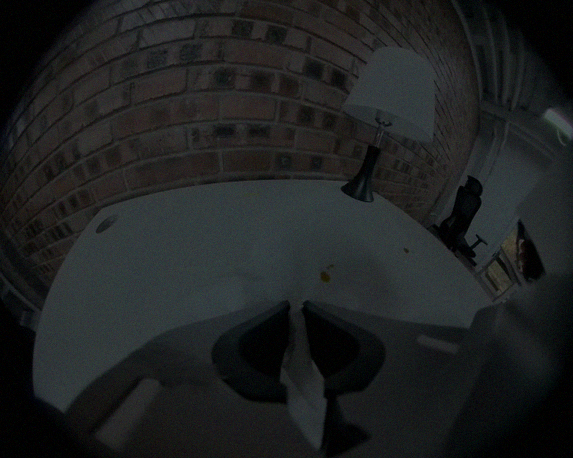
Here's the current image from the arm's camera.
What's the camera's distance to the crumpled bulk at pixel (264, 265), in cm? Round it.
14
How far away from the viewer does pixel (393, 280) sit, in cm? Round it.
15
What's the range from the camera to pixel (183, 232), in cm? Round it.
16
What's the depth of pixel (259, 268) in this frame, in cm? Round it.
14
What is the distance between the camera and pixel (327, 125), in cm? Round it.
30
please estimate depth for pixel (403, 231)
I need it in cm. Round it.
24
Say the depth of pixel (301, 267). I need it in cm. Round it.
14
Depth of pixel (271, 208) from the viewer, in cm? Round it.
23
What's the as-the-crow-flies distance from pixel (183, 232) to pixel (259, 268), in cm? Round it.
13
